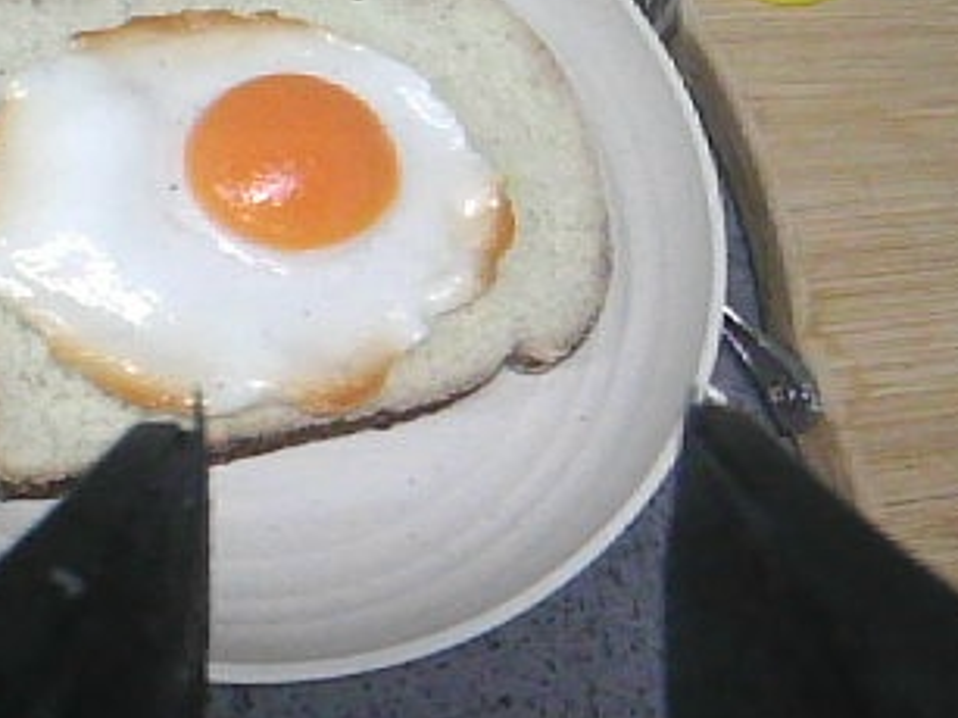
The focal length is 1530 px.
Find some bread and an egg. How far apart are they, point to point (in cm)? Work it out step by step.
Bread: at (45, 426), depth ≈ 27.0 cm
Egg: at (232, 207), depth ≈ 29.3 cm
Offset in the image plane ≈ 4.8 cm
Depth offset = 29.3 - 27.0 = 2.3 cm
Straight-line distance = sqrt(offset in the image plane^2 + depth offset^2) = sqrt(4.8^2 + 2.3^2) = 5.3 cm
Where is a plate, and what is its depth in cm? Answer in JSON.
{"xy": [372, 550], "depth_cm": 28.8}
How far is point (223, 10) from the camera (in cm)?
31.8
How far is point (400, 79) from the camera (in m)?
0.320
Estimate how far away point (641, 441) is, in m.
0.298
